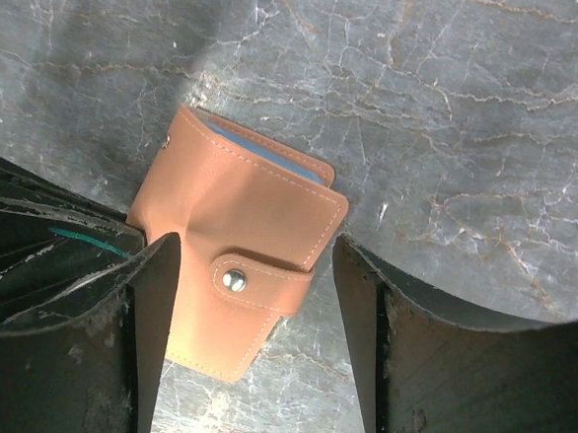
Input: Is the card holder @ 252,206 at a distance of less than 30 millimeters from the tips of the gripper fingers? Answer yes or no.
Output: Yes.
